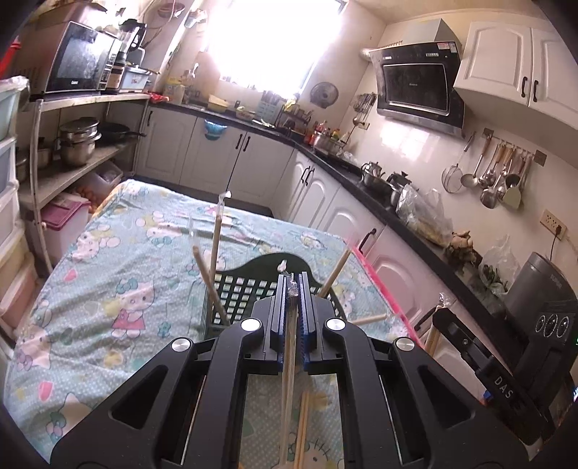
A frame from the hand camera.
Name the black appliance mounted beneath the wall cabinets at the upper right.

a microwave oven

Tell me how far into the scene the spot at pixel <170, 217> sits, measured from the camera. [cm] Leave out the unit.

48.5

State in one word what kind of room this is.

kitchen

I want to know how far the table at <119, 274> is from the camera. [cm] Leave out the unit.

28.8

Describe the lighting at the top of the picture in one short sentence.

Bright light from the window is overexposed to white.

